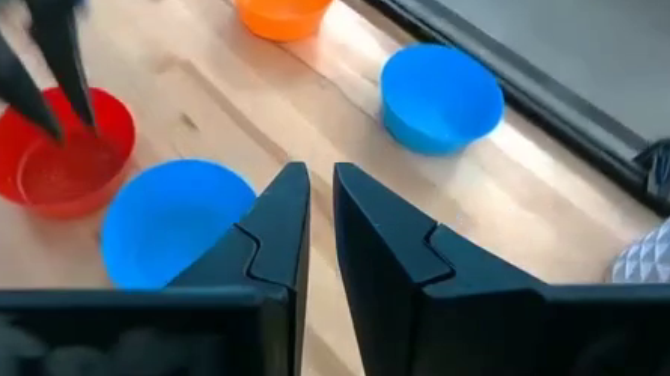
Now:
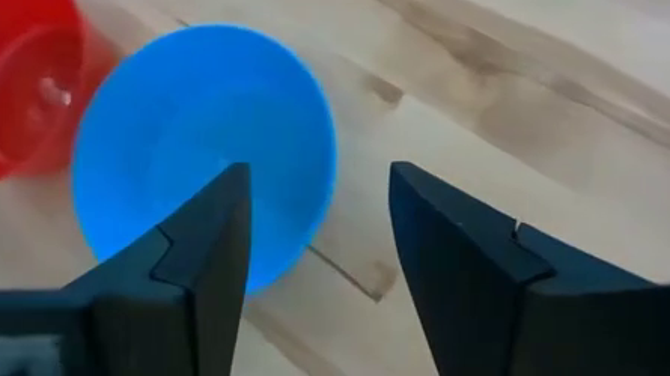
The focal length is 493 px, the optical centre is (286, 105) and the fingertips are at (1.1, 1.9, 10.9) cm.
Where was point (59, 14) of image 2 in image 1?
[115, 123]
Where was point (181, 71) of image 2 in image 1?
[182, 184]
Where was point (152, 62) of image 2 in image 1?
[172, 173]
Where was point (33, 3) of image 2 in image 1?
[102, 111]
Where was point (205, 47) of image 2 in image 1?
[201, 174]
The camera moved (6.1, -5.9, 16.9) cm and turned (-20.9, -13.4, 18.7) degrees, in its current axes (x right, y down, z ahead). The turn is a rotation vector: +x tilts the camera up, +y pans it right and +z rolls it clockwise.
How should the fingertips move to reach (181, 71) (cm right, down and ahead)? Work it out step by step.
Match in image 1: (182, 184)
Lens distortion: small
Corrected for the turn = (182, 184) rotated by (20.9, 13.4, -18.7) degrees = (299, 15)
Parallax in x = 299 - 181 = 118 px
Pixels from centre = 299 - 286 = 13 px
Depth = (focal length · move right - pixels from centre · move ahead) / parallax = (493 · 6.1 - 13 · 16.9) / 118 = (3007.3 - 219.7) / 118 = 2787.6 / 118 = 23.6 cm
Right of the camera = (x - centre x) · depth / focal length = (181 - 286) · 23.6 / 493 = -5.0 cm
Down from the camera = (y - centre y) · depth / focal length = (71 - 105) · 23.6 / 493 = -1.6 cm
From the fingertips = (right, down, depth) - fingertips = (-5.0, -1.6, 23.6) - (1.1, 1.9, 10.9) = (-6.1, -3.5, 12.7) cm
Would closing now pinch that exact spot? no
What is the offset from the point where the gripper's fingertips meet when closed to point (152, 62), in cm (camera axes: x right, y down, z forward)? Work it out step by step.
Match in image 1: (172, 173)
Lens distortion: small
Corrected for the turn = (172, 173) rotated by (20.9, 13.4, -18.7) degrees = (286, 8)
Parallax in x = 286 - 152 = 134 px
Pixels from centre = 286 - 286 = 0 px
Depth = (focal length · move right - pixels from centre · move ahead) / parallax = (493 · 6.1 - 0 · 16.9) / 134 = (3007.3 - 0) / 134 = 3007.3 / 134 = 22.4 cm
Right of the camera = (x - centre x) · depth / focal length = (152 - 286) · 22.4 / 493 = -6.1 cm
Down from the camera = (y - centre y) · depth / focal length = (62 - 105) · 22.4 / 493 = -2.0 cm
From the fingertips = (right, down, depth) - fingertips = (-6.1, -2.0, 22.4) - (1.1, 1.9, 10.9) = (-7.2, -3.9, 11.5) cm
Would closing now pinch that exact spot? no
